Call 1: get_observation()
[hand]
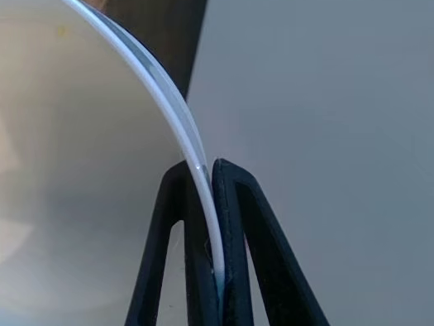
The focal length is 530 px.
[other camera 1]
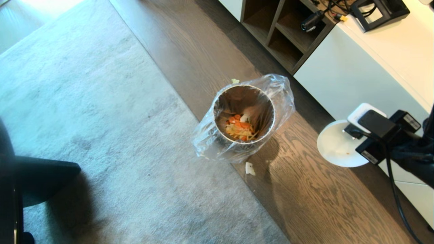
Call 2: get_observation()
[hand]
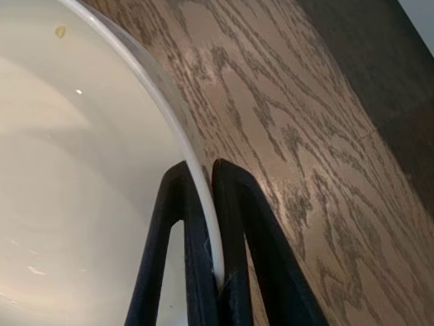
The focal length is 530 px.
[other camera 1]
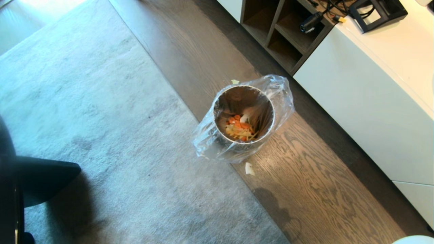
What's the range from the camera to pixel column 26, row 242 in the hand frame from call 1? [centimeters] Around 18.3 cm
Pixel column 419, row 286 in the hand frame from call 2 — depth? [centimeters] Around 64.6 cm
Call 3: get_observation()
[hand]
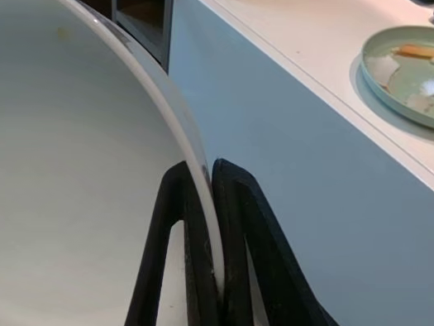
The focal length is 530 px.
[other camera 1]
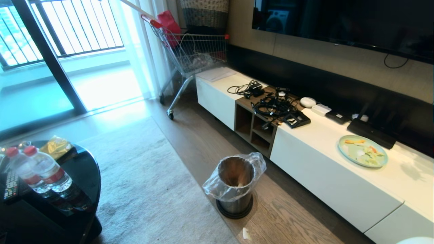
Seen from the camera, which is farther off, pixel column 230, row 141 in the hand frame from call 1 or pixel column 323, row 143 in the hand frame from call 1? Pixel column 230, row 141 in the hand frame from call 1
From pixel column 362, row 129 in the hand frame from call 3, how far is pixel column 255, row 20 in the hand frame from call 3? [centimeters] Around 23.1 cm
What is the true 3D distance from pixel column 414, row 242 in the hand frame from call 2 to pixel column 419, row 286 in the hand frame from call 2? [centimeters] Around 5.2 cm
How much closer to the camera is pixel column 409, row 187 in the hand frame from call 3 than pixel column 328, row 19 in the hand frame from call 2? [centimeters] 9.1 cm
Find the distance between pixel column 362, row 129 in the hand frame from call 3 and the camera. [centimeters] Around 60.6 cm
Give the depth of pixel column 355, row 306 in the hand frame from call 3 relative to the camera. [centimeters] Around 71.6 cm
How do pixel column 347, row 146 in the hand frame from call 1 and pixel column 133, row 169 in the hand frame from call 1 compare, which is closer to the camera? Pixel column 133, row 169 in the hand frame from call 1
